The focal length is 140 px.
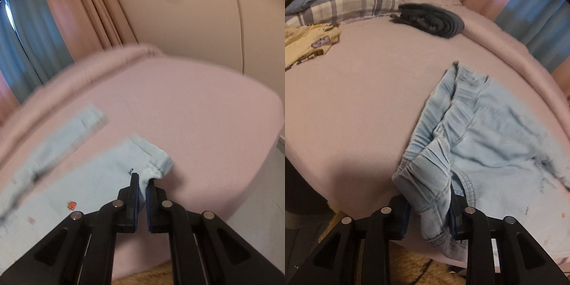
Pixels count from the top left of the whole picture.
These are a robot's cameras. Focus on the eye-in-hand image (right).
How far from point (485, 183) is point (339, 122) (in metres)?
0.174

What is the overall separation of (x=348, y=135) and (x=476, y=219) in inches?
5.42

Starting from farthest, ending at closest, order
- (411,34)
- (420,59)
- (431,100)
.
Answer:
(411,34)
(420,59)
(431,100)

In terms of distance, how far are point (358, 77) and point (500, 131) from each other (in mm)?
217

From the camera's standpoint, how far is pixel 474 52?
35.4 cm

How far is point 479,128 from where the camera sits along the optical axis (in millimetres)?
150

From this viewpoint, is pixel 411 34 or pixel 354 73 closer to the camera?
pixel 354 73

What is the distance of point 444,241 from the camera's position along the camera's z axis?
0.076 meters

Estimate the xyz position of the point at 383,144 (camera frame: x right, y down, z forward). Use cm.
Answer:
(-4.6, 0.2, 13.5)

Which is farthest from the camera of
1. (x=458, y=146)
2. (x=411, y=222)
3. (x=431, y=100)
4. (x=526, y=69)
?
(x=526, y=69)

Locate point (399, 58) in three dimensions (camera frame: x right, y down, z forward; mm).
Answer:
(-52, -156, 210)

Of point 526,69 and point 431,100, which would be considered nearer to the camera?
point 431,100

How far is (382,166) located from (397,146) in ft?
0.089

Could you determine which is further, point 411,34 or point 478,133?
point 411,34

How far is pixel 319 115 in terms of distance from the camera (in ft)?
0.403

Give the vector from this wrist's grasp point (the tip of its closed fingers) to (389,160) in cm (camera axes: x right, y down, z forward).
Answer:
(-3.7, -2.2, 0.1)

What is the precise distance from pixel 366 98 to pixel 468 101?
0.437 feet

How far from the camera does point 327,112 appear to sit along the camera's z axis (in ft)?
0.420

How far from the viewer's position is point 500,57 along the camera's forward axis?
0.440 meters

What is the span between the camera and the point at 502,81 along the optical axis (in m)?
0.318

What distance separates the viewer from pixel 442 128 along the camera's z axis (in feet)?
0.432

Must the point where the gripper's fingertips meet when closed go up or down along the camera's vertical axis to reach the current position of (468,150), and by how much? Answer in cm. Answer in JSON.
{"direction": "up", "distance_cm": 3.2}

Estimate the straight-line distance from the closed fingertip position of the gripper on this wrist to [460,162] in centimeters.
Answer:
3.9

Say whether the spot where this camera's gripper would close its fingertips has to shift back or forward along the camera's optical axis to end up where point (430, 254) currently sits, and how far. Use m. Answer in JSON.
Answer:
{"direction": "back", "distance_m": 0.032}

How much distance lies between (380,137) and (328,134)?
0.061 meters

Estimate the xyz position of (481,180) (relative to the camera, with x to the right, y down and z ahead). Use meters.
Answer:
(0.056, 0.039, 0.128)

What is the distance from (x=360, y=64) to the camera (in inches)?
6.93
